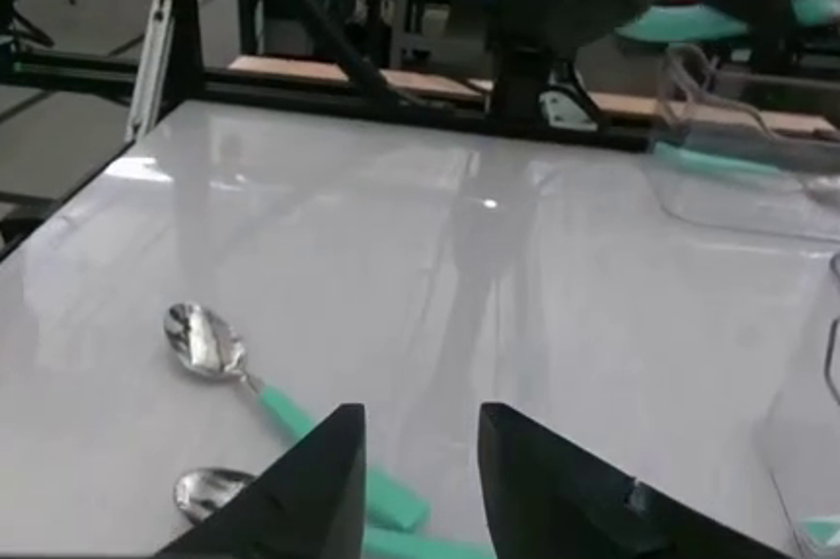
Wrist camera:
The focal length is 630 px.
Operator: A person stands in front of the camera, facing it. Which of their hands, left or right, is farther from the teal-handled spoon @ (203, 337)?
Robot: left
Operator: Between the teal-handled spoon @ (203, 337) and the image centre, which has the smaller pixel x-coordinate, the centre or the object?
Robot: the object
